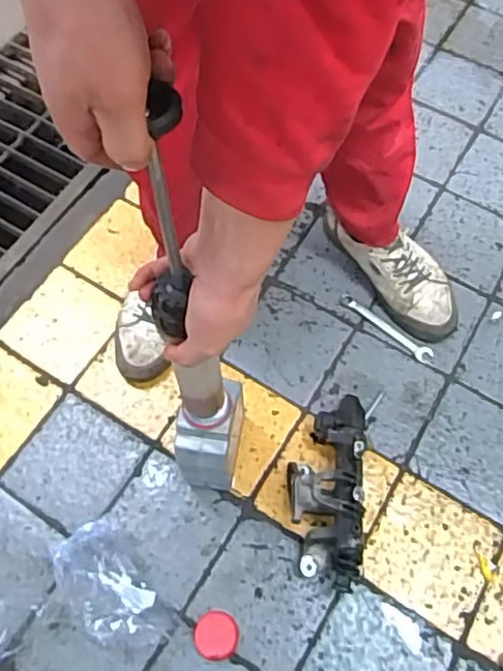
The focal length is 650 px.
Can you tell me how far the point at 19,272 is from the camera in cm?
107.4

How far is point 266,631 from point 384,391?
351 millimetres

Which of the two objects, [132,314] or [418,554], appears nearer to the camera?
[418,554]

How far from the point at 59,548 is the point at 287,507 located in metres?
0.293

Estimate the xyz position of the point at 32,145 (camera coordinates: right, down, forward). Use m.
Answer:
(-0.411, -0.360, 1.216)

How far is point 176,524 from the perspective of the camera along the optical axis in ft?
2.907

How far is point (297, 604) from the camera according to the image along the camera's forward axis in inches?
33.12

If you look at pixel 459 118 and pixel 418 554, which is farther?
pixel 459 118

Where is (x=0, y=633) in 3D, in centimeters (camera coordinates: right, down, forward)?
(-30.0, 35.5, 82.8)

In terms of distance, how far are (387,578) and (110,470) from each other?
1.289 ft

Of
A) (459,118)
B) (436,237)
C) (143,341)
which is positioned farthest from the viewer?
(459,118)

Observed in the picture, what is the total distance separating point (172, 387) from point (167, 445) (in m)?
0.082

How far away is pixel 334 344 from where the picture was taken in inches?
39.05

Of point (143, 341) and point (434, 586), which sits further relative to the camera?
point (143, 341)

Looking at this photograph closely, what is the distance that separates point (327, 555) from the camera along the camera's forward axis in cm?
83.2

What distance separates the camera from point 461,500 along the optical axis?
0.889 metres

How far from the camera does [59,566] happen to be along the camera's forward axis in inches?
33.75

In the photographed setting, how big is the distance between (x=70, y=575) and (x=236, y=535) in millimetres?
212

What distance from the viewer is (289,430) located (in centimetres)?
93.4

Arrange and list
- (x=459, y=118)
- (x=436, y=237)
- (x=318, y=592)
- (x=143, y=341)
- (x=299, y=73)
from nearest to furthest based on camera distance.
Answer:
(x=299, y=73)
(x=318, y=592)
(x=143, y=341)
(x=436, y=237)
(x=459, y=118)

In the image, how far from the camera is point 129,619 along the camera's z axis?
0.835m

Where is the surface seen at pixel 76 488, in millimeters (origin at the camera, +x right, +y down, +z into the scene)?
(-235, 203, 906)

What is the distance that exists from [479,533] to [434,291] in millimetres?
341
